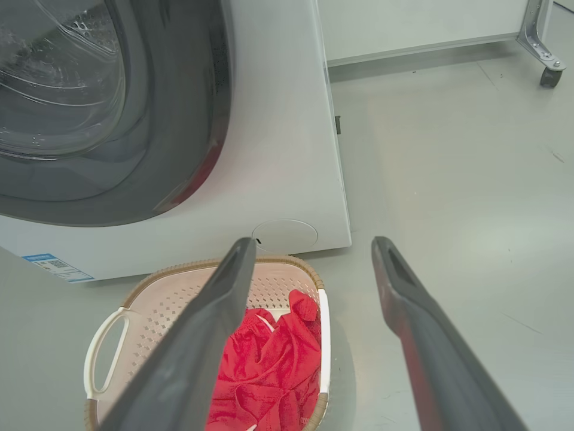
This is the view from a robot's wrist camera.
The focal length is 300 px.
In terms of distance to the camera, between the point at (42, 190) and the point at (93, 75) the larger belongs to the point at (42, 190).
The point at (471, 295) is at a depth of 41.4 cm.
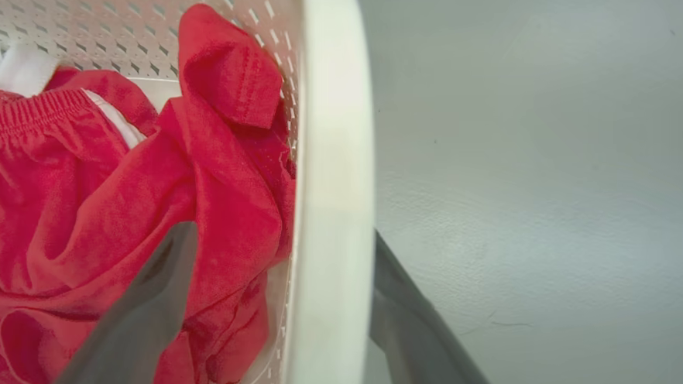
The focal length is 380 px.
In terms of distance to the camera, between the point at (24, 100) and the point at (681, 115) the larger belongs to the point at (681, 115).
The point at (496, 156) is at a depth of 20.1 cm.
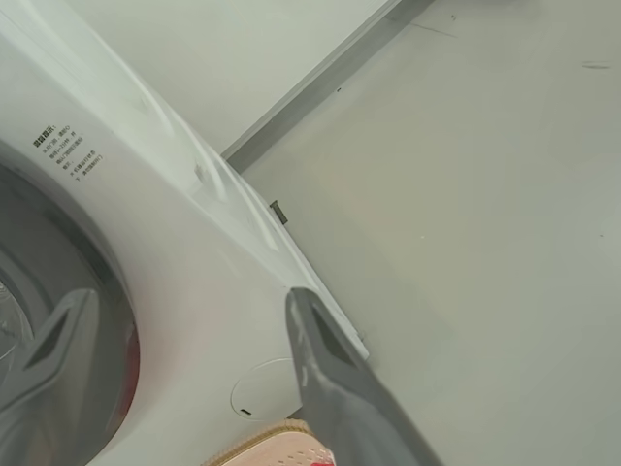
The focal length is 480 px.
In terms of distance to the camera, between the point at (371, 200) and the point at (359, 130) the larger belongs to the point at (359, 130).
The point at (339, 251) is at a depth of 76.6 cm.
